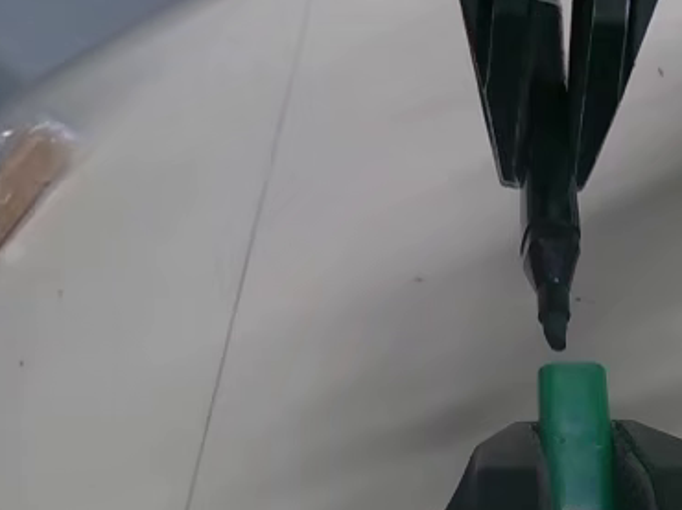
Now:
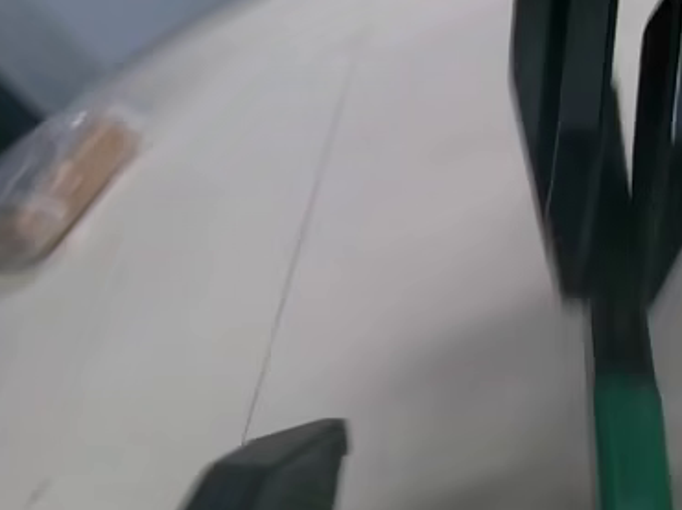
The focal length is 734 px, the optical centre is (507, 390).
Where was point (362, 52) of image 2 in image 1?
[303, 60]
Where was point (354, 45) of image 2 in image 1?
[295, 53]
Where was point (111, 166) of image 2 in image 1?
[43, 181]
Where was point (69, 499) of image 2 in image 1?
out of view
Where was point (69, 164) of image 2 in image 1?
out of view
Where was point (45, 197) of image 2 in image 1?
out of view
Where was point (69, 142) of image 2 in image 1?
out of view
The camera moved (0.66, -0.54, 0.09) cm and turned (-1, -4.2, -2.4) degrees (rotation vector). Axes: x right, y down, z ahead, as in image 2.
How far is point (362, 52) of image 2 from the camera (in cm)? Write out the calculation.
Match in image 1: (303, 60)
Lens distortion: small
Without the rotation = (303, 60) rotated by (1, 4.2, 2.4) degrees = (373, 43)
Disparity in x = 373 - 362 = 11 px
Pixels from centre = 373 - 507 = -134 px
Depth = (focal length · move right - pixels from centre · move ahead) / disparity = (734 · 0.66 - (-134) · 0.09) / 11 = (484.44 - (-12.06)) / 11 = 496.5 / 11 = 45.1 cm
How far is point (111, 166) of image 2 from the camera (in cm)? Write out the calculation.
Match in image 1: (43, 181)
Lens distortion: too large to triangulate
Depth ≈ 51.3 cm
